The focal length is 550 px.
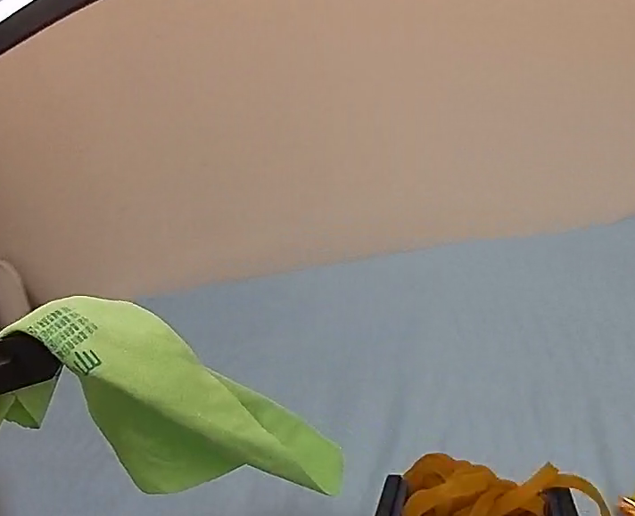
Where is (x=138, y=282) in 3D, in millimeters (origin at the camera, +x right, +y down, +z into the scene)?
(-305, 30, 900)

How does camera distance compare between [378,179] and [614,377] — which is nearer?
[614,377]

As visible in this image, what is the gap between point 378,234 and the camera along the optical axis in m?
0.80

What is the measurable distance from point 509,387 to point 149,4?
68.0cm

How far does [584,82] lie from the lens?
2.111 ft

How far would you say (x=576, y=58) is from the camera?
0.63 meters

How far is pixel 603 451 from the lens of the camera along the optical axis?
1.281ft

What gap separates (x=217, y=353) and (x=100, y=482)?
226 mm

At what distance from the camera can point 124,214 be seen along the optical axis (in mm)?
843

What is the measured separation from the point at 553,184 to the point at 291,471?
0.63 metres

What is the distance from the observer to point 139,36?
71.5cm

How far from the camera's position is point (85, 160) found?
0.81 meters

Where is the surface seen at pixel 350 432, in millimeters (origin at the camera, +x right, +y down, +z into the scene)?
(28, 165, 505)

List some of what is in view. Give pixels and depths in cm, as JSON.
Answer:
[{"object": "plain cream wall panel", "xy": [385, 122], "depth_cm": 72.1}]

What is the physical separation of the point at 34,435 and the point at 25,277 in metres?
0.36

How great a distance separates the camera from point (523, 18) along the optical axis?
0.62m

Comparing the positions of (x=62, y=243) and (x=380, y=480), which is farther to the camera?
(x=62, y=243)

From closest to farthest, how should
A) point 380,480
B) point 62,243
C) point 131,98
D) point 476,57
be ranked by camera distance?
1. point 380,480
2. point 476,57
3. point 131,98
4. point 62,243
